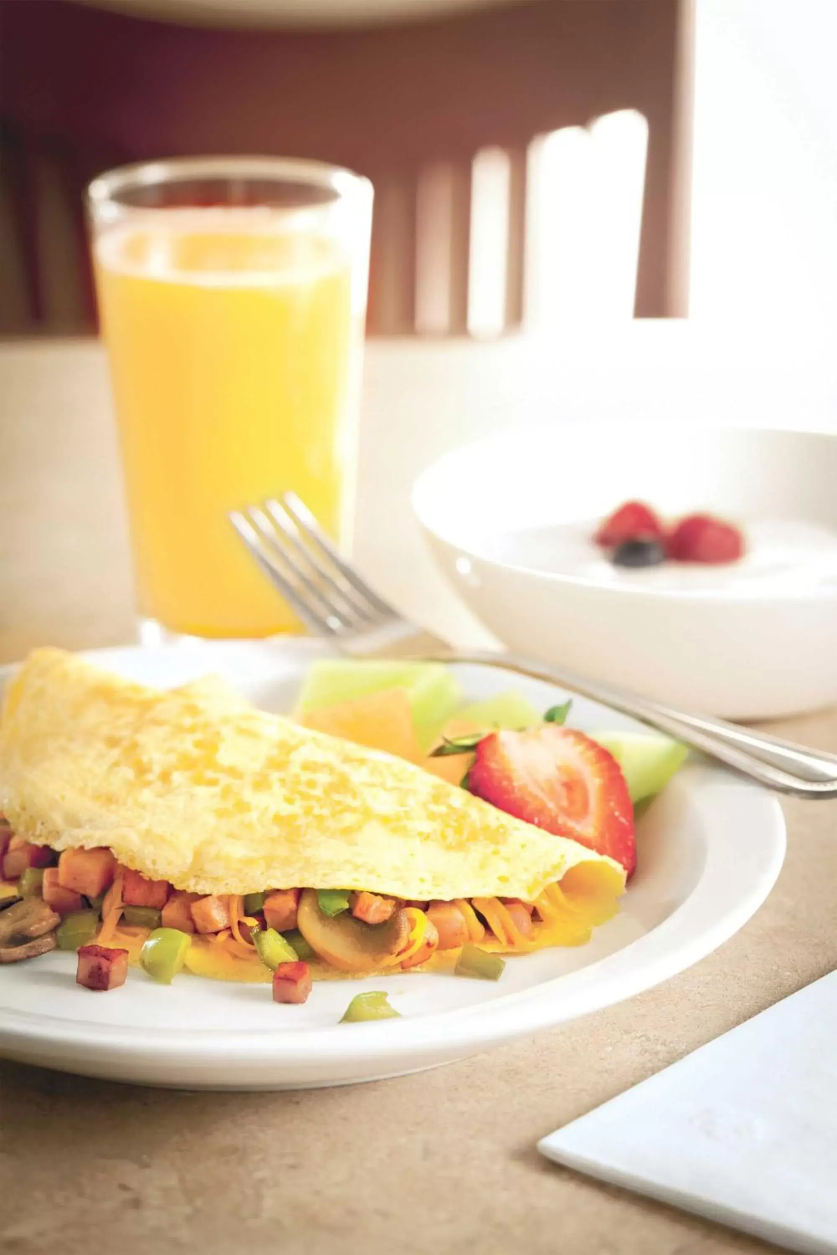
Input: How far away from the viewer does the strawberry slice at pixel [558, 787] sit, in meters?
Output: Close to 0.484 m.
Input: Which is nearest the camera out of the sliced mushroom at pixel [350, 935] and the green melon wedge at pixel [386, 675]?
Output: Going with the sliced mushroom.
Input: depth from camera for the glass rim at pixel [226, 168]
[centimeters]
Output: Somewhere near 66.6 cm.
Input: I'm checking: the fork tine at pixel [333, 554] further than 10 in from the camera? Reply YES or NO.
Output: YES
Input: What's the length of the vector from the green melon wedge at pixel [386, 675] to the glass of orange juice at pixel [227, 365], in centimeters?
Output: About 13.9 cm apart.
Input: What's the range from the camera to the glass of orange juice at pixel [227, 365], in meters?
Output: Somewhere near 0.641 m.
